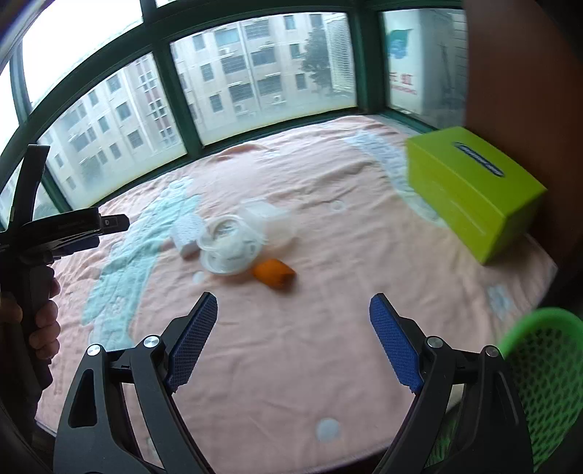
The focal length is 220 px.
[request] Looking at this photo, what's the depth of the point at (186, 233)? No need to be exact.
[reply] That's 33 centimetres.
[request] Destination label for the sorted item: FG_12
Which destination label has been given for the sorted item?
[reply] The destination label given is FG_12.
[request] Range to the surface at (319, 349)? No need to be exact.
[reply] About 20 centimetres from the camera.
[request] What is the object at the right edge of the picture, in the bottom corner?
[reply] It is a round green container, perhaps a basket or bin, that is only partly in view.
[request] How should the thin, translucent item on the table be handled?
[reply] It should be gripped gently, as it appears light and easily crushed.
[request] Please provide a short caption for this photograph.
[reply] Robot workspace beside office windows
